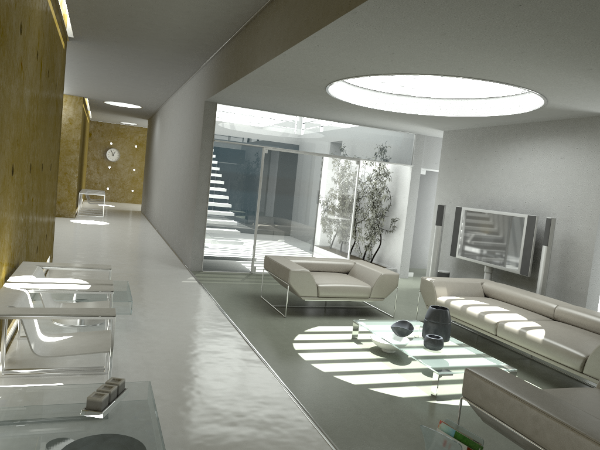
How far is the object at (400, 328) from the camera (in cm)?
503.0
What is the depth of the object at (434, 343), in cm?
470.7
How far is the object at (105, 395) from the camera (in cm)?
274.7
